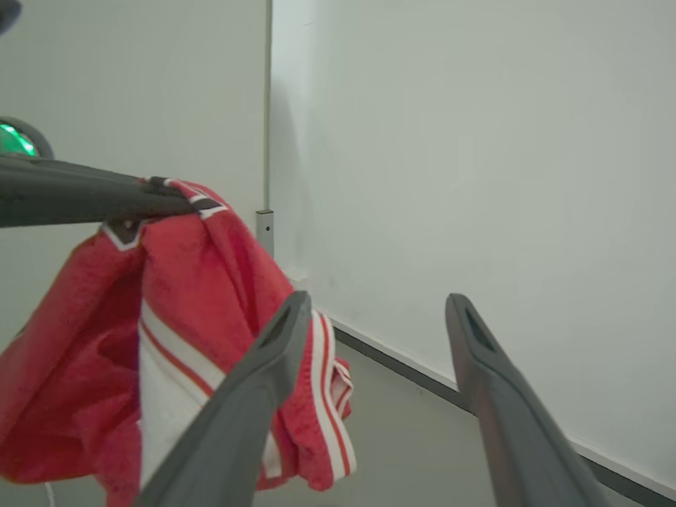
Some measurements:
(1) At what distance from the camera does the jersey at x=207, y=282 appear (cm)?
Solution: 16.2 cm
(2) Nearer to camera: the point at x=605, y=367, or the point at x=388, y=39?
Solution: The point at x=605, y=367
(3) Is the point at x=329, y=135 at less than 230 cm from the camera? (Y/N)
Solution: Y
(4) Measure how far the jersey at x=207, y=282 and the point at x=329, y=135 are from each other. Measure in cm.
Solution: 83.4 cm
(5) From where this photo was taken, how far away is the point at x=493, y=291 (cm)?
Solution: 70.0 cm
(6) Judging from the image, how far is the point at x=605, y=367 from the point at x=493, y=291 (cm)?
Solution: 25.0 cm
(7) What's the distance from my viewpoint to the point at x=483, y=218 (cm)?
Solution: 68.9 cm
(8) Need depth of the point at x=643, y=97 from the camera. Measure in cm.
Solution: 47.7 cm
